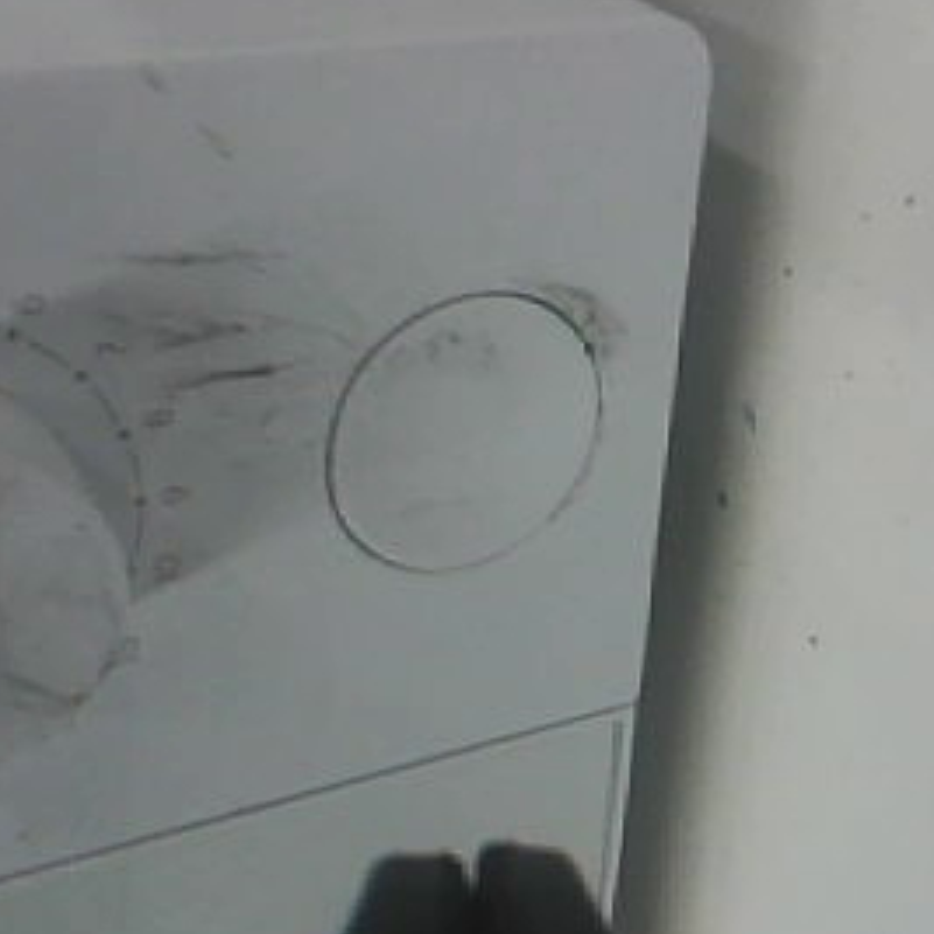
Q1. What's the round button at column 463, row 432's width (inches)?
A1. 1.4 inches

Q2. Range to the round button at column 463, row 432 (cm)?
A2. 20.0 centimetres

